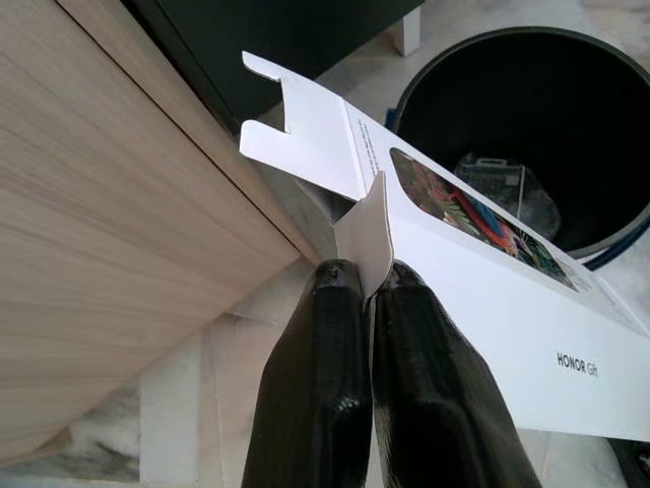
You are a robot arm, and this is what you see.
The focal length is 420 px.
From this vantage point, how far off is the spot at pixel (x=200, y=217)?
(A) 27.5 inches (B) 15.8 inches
(B) 15.8 inches
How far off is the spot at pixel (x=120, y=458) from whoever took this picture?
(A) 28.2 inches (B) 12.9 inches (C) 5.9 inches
(A) 28.2 inches
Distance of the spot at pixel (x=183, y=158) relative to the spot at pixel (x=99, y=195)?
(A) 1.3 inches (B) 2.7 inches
(B) 2.7 inches
